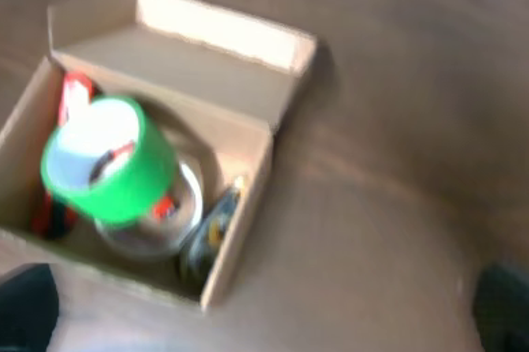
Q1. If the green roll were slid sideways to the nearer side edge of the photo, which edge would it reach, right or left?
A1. Left

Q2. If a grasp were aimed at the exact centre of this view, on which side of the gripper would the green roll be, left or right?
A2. Left

